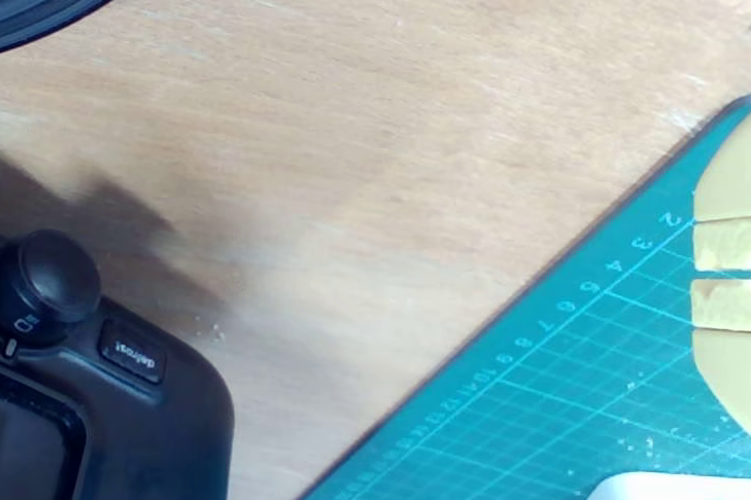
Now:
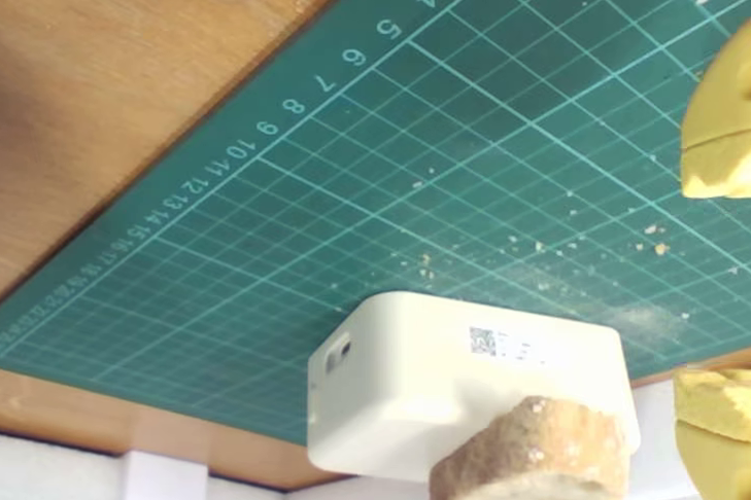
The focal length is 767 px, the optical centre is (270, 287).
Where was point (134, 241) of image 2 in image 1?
[401, 450]
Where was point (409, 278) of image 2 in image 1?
[638, 460]
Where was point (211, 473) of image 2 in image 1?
out of view
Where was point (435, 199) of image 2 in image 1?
[648, 394]
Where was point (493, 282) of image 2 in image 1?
[716, 456]
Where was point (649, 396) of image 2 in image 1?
out of view
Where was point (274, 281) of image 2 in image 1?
[517, 473]
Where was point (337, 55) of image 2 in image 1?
[553, 306]
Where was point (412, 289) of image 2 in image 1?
[643, 469]
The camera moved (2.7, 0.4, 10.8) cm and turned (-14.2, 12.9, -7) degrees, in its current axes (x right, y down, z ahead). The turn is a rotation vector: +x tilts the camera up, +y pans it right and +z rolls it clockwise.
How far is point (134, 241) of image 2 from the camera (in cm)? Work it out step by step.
Match in image 1: (401, 450)
Lens distortion: small
Without the rotation = (401, 450) rotated by (14.2, -12.9, 7) degrees = (217, 260)
Shift in x = 217 - 134 = 83 px
Pixels from centre = 217 - 270 = -53 px
Depth = (focal length × move right - pixels from centre × move ahead) / shift = (767 × 2.7 - (-53) × 10.8) / 83 = (2070.9 - (-572.4)) / 83 = 2643.3 / 83 = 31.8 cm
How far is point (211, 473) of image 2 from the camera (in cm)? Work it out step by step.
Match in image 1: out of view, so can't triangulate
Depth by eye ≈ 66.7 cm
